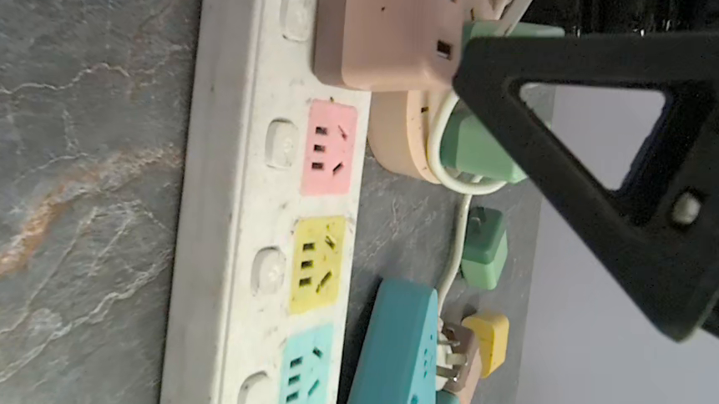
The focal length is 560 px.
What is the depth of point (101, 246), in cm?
17.2
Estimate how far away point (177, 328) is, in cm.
18.8
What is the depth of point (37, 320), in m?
0.158
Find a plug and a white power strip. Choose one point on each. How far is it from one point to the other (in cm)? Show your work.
Plug: pixel (394, 1), depth ≈ 18.0 cm
White power strip: pixel (266, 234), depth ≈ 18.9 cm
Gap across the image ≈ 8.2 cm
Depth gap = 18.9 − 18.0 = 0.9 cm
Straight-line distance = √(gap across the image² + depth gap²) = √(8.2² + 0.9²) = 8.2 cm
